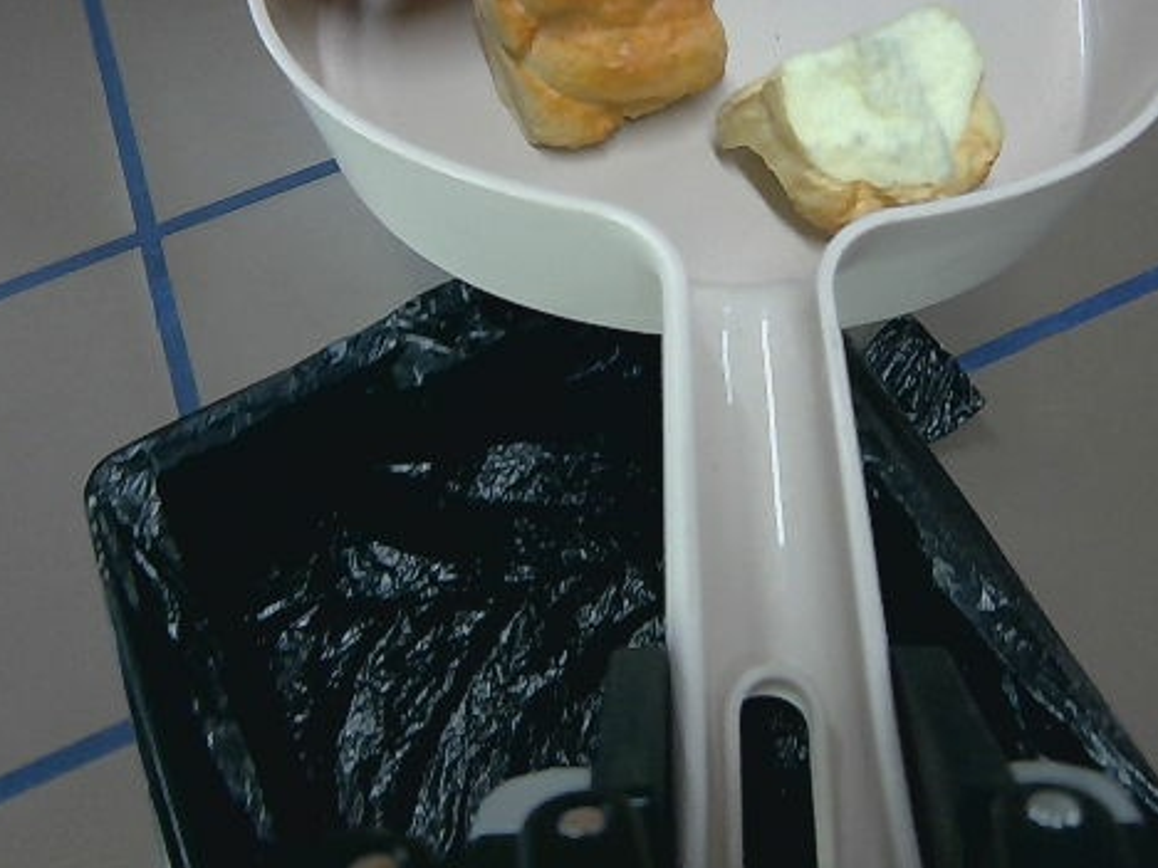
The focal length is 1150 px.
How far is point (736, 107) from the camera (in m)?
0.245
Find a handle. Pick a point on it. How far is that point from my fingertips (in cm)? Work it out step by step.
Where the fingertips would meet: pixel (778, 729), depth ≈ 16.0 cm
Handle: pixel (773, 597), depth ≈ 15.2 cm
Forward = object depth − fingertip depth = 15.2 − 16.0 = -0.8 cm
Right of the fingertips ≈ -0.1 cm
Down from the fingertips ≈ -2.1 cm
Total distance = √(forward² + right² + down²) = √((-0.8)² + (-0.1)² + (-2.1)²) = 2.2 cm
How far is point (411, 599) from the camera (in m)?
0.400
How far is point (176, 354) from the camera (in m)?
0.518
